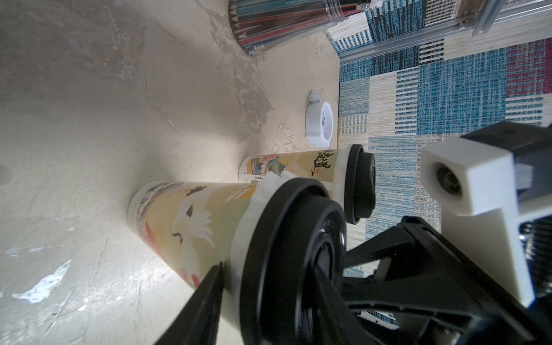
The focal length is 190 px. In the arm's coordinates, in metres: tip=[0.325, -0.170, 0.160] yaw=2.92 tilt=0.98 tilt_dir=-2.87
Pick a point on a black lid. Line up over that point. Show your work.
Black lid: at (359, 198)
Spot straight below the gripper: (142, 217)
Offset right in the image ≈ 0.156 m
Offset up in the image ≈ 0.011 m
Image right, in the arm's axes = (cos(yaw), sin(yaw)) = (cos(2.92), sin(2.92)) = (-0.976, 0.220)
Image up, in the arm's axes = (-sin(yaw), cos(yaw)) = (-0.220, -0.976)
Move = offset right × image right + offset up × image up = 0.156 × (-0.976, 0.220) + 0.011 × (-0.220, -0.976) = (-0.155, 0.024) m
Goal = tip + move = (0.325, -0.170) + (-0.155, 0.024) = (0.170, -0.146) m
Distance to move = √((-0.155)² + 0.024²) = 0.157 m
Lined up before moving (within 0.02 m)? 0.157 ≥ 0.02, so no
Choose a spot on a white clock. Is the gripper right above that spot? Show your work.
White clock: at (319, 119)
Spot straight below the gripper: (142, 217)
Offset right in the image ≈ 0.382 m
Offset up in the image ≈ 0.135 m
Image right, in the arm's axes = (cos(yaw), sin(yaw)) = (cos(2.92), sin(2.92)) = (-0.976, 0.220)
Image up, in the arm's axes = (-sin(yaw), cos(yaw)) = (-0.220, -0.976)
Move = offset right × image right + offset up × image up = 0.382 × (-0.976, 0.220) + 0.135 × (-0.220, -0.976) = (-0.403, -0.048) m
Goal = tip + move = (0.325, -0.170) + (-0.403, -0.048) = (-0.078, -0.218) m
Distance to move = √((-0.403)² + (-0.048)²) = 0.406 m
Lined up (within 0.02 m)? 0.406 ≥ 0.02, so no
